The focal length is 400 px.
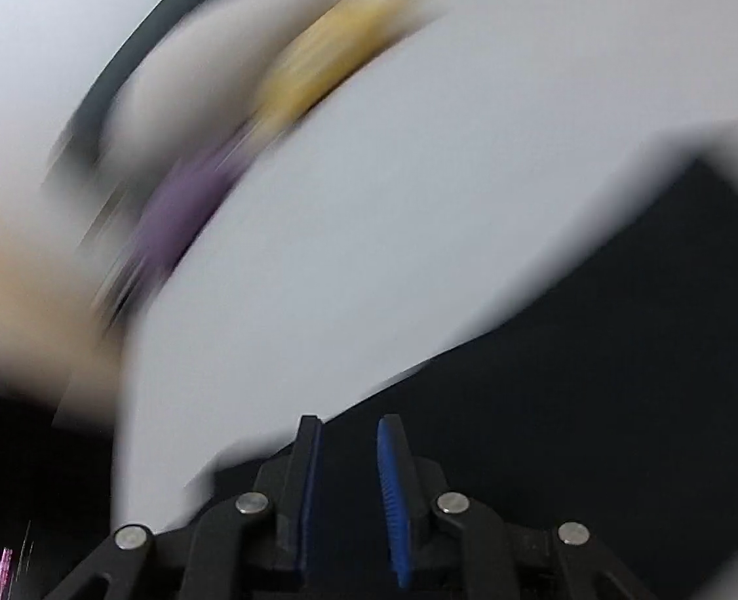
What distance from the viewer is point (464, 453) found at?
19.0 cm

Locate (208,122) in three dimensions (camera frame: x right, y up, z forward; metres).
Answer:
(-0.621, 0.710, 1.380)

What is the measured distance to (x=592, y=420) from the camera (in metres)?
0.15

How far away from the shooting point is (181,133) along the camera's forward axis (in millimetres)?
1390

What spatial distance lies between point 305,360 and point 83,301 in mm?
1906

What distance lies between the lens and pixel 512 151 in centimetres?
28.8

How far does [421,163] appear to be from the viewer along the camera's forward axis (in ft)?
1.19

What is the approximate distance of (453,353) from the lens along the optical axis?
230 millimetres

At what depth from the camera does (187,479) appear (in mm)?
351

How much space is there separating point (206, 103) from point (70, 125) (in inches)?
40.52

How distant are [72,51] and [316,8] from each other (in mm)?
1417

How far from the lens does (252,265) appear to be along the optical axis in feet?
1.63

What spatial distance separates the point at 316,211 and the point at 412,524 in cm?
41.4

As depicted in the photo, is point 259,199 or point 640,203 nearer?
point 640,203

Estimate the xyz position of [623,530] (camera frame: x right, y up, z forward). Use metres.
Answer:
(0.106, -0.091, 0.118)

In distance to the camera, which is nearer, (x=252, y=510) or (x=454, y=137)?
(x=252, y=510)

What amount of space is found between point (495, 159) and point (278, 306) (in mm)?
248

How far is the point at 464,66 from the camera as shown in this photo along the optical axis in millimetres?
415

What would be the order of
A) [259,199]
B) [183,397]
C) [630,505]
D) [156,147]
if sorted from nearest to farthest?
1. [630,505]
2. [183,397]
3. [259,199]
4. [156,147]

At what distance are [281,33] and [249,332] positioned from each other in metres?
1.25

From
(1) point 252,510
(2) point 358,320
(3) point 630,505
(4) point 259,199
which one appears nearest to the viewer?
(1) point 252,510

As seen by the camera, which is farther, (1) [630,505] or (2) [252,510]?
(1) [630,505]

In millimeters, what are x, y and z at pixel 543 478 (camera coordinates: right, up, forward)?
(80, -79, 156)
